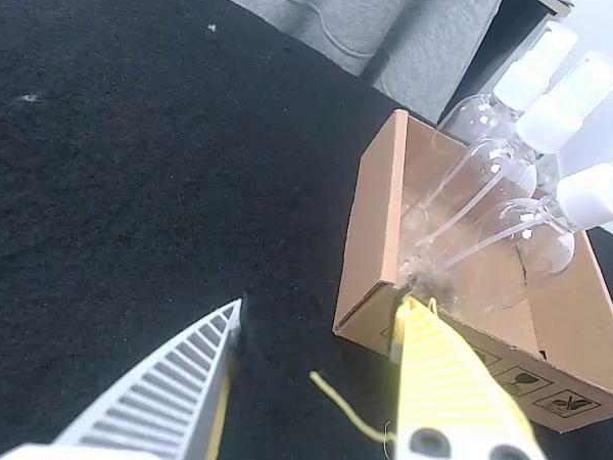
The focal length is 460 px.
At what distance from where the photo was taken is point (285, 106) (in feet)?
1.061

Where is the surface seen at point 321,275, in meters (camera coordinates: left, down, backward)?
(-0.008, 0.025, -0.250)

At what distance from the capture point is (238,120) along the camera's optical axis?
29.3 cm

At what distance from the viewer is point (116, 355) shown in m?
0.181

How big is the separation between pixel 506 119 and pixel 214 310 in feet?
0.568

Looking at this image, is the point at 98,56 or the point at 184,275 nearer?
the point at 184,275

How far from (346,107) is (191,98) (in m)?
0.126

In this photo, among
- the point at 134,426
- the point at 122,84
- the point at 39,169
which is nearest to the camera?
the point at 134,426

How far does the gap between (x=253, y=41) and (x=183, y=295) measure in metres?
0.225

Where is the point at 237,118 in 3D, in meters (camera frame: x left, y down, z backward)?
(0.044, -0.071, -0.294)

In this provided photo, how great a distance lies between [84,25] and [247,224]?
16.2cm

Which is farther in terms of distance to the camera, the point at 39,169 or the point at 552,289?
the point at 552,289

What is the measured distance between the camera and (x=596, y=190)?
7.03 inches

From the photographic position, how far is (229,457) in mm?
179

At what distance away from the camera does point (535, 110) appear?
0.698ft

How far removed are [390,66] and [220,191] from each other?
0.401 metres

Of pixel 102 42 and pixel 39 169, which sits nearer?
pixel 39 169

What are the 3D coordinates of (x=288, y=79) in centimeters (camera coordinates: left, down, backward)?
(1.3, -11.2, -34.5)

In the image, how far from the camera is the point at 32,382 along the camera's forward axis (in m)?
0.163

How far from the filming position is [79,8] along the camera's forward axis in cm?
28.4

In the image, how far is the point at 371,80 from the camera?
59.9cm

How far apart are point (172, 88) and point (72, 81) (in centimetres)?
5.6

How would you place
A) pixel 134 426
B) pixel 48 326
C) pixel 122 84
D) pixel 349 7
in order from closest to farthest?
1. pixel 134 426
2. pixel 48 326
3. pixel 122 84
4. pixel 349 7
